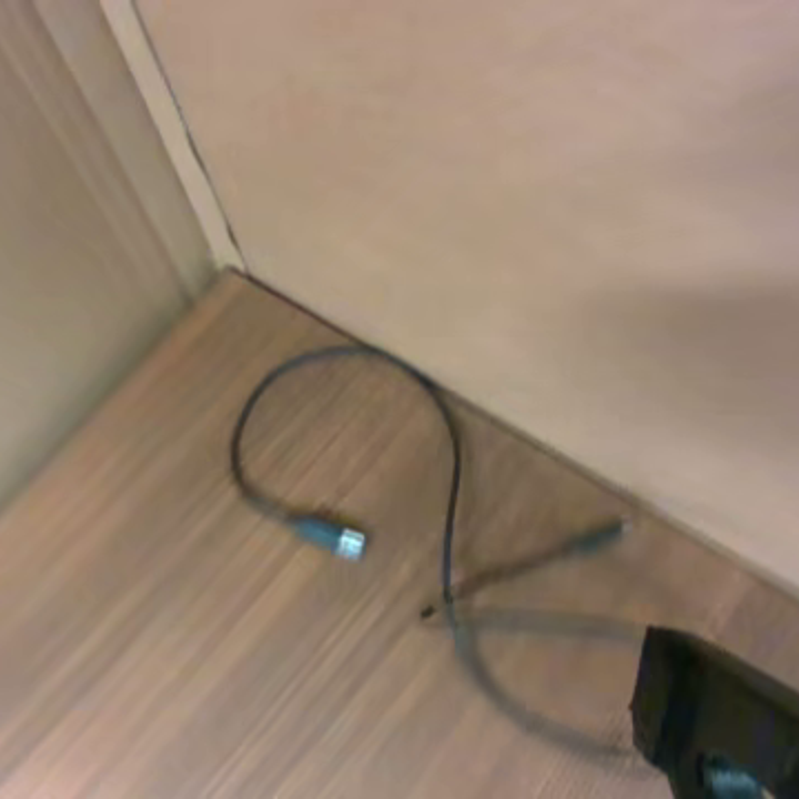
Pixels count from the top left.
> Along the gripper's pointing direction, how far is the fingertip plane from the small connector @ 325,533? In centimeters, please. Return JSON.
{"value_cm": 28.4}
